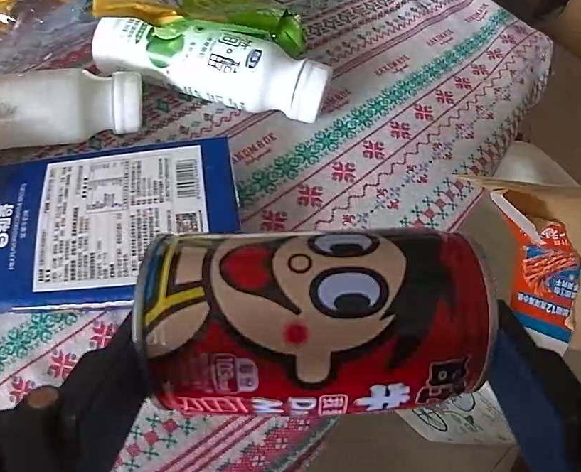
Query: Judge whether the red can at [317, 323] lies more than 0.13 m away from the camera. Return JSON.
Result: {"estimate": false}
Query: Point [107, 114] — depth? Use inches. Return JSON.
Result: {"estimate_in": 9.5}
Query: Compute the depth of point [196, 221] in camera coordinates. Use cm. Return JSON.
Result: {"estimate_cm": 21.4}
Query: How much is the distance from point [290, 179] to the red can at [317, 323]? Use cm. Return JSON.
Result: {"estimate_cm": 17.6}
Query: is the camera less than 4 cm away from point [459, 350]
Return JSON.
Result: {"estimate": false}
